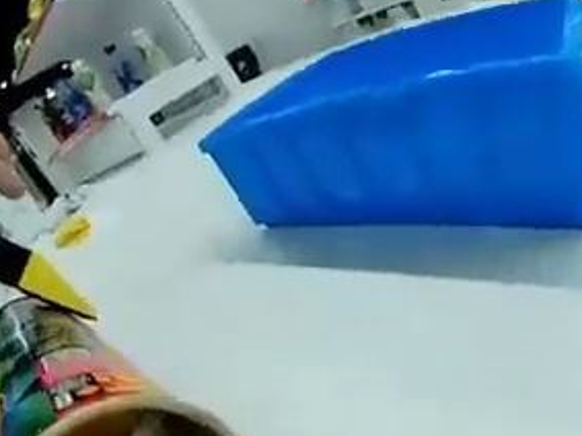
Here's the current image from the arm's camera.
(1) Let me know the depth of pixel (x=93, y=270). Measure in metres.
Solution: 0.437
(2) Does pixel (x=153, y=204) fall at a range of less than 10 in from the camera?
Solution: no
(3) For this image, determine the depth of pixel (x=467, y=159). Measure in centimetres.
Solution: 17.4
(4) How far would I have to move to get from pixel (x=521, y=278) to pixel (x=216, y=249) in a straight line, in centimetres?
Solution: 21.8
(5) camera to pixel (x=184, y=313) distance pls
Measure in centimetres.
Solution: 25.3
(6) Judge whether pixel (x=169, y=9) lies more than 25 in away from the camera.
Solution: yes
